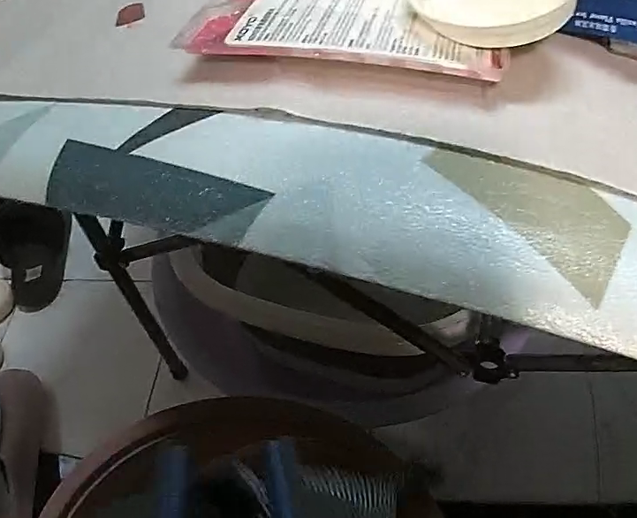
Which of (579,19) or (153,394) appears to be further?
(153,394)

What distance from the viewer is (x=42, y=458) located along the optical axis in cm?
65.0

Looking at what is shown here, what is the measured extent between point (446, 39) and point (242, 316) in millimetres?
360

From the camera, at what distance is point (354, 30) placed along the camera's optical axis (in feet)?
0.830

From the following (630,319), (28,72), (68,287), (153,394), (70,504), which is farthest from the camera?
(68,287)

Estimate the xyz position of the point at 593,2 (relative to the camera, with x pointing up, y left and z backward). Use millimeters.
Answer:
(138, -151, -240)

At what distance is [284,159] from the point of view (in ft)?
0.730

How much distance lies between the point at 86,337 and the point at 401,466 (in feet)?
2.060

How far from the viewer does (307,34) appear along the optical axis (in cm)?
25.3

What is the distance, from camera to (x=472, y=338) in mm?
437

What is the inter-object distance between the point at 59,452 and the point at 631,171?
73.0 centimetres

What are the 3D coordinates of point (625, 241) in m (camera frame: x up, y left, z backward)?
(0.010, -0.116, -0.182)

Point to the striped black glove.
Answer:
(348,488)

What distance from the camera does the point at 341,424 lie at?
30.7 centimetres

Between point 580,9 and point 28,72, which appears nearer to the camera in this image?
point 580,9

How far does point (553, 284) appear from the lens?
0.587ft

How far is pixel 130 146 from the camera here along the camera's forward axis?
242mm

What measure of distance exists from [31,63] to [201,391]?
1.646 feet
